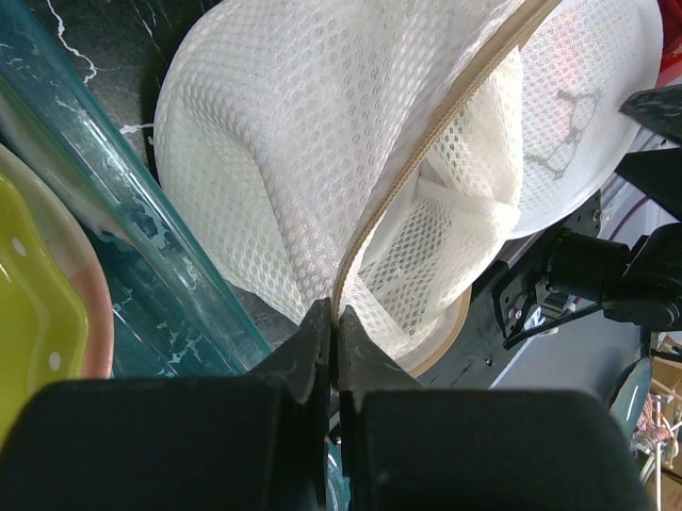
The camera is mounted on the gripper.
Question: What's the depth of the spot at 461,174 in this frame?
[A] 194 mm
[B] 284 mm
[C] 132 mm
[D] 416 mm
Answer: A

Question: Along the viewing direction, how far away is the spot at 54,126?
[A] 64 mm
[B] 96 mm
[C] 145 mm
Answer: B

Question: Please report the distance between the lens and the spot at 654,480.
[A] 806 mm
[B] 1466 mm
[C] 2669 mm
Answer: C

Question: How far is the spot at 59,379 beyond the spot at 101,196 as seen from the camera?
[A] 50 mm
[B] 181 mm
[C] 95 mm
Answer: A

